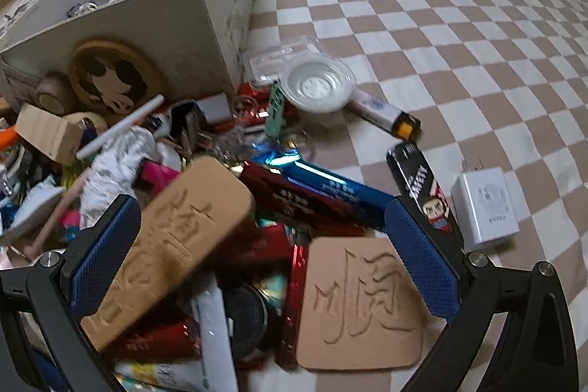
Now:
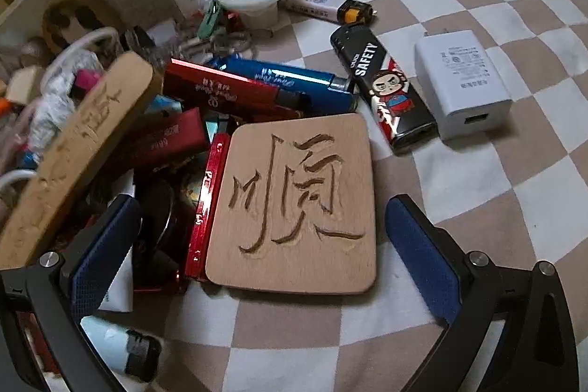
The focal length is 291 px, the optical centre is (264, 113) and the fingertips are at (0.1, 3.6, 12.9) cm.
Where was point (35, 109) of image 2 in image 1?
[83, 187]
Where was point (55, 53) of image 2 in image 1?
[82, 101]
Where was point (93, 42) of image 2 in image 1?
[145, 115]
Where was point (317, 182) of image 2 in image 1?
[383, 291]
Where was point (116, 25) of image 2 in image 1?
[163, 91]
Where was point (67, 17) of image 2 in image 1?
[103, 66]
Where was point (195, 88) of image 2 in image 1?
[272, 197]
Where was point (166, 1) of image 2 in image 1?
[220, 74]
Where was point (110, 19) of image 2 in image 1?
[156, 82]
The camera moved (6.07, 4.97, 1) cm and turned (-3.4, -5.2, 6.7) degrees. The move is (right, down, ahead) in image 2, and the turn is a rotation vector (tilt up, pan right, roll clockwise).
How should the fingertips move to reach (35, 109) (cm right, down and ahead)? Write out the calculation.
In image 1: (83, 187)
Lens distortion: too large to triangulate
Depth ≈ 14.7 cm
Right of the camera ≈ -15.1 cm
Down from the camera ≈ -0.3 cm
From the fingertips = (right, down, depth) − fingertips = (-15.1, -0.3, 14.7) − (0.1, 3.6, 12.9) = (-15.2, -3.9, 1.8) cm
Would the fingertips close on that exact spot? no
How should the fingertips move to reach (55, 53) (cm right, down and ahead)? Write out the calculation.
In image 1: (82, 101)
Lens distortion: too large to triangulate
Depth ≈ 23.4 cm
Right of the camera ≈ -21.2 cm
Down from the camera ≈ -6.1 cm
From the fingertips = (right, down, depth) − fingertips = (-21.2, -6.1, 23.4) − (0.1, 3.6, 12.9) = (-21.3, -9.7, 10.5) cm
Would the fingertips close on that exact spot? no
